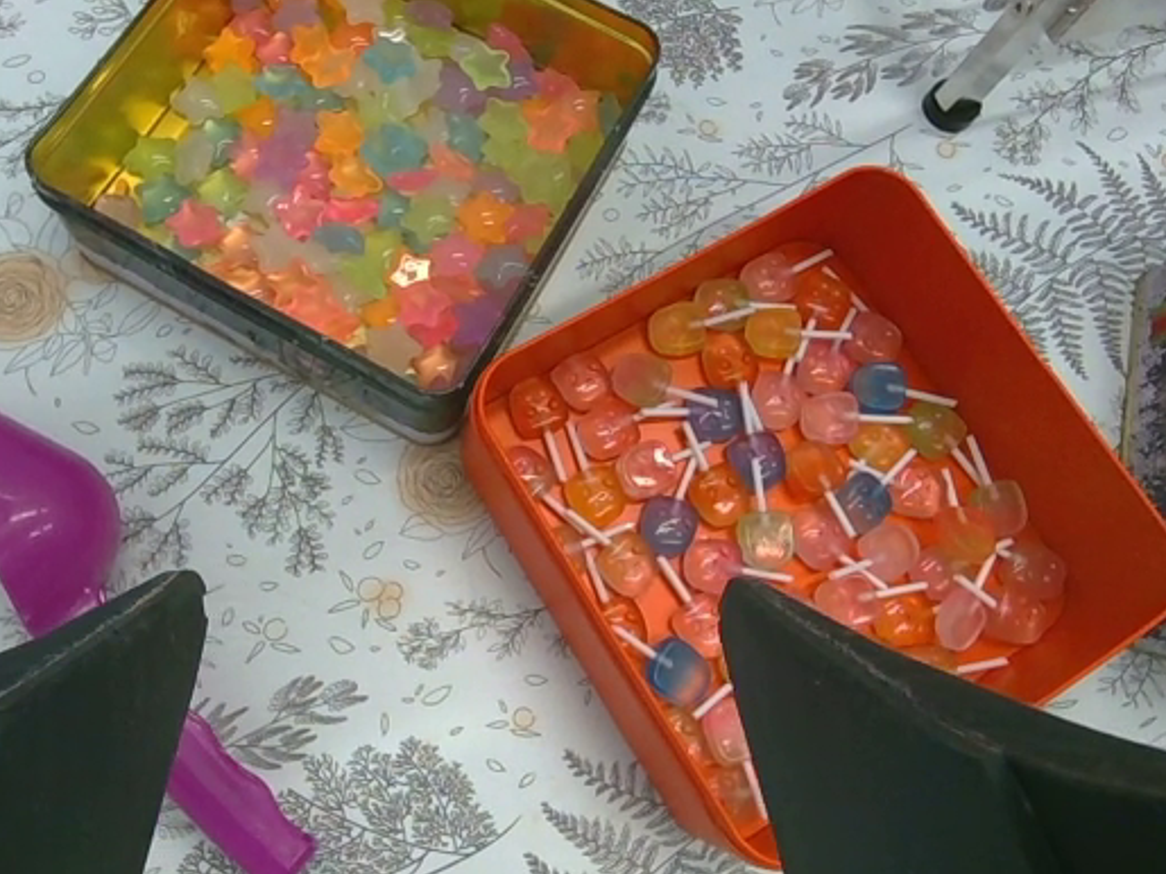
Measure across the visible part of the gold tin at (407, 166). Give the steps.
Physical span ≈ 17.4 cm
Endpoints: (138, 16), (560, 251)
Span in the image = sqrt((560 - 138)^2 + (251 - 16)^2) = 483 px
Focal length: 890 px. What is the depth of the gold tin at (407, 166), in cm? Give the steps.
Distance = focal length * physical span / span in the image = 890 * 17.4 / 483 = 32.1 cm
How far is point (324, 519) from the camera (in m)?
0.330
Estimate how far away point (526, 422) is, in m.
0.336
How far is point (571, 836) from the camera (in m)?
0.310
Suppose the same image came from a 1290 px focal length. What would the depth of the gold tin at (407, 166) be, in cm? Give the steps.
Distance = focal length * physical span / span in the image = 1290 * 17.4 / 483 = 46.5 cm
